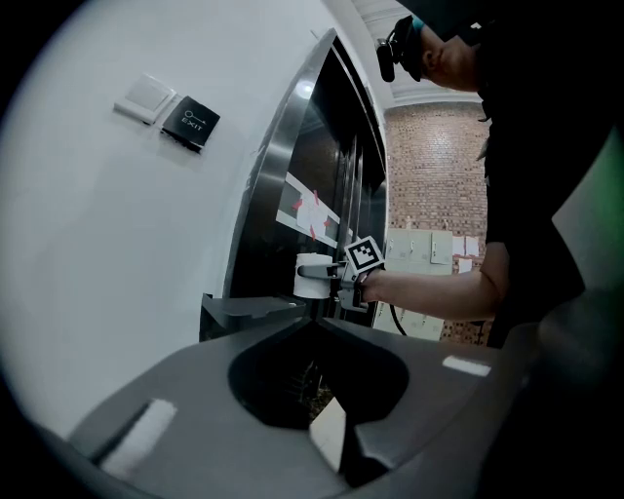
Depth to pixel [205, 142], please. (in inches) 7.7 in
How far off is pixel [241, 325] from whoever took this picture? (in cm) 15.5 cm
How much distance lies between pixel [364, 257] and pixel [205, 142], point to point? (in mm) 378 mm
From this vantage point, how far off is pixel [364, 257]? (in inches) 11.5 in
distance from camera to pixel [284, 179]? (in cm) 32.9 cm
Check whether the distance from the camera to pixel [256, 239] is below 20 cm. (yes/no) no
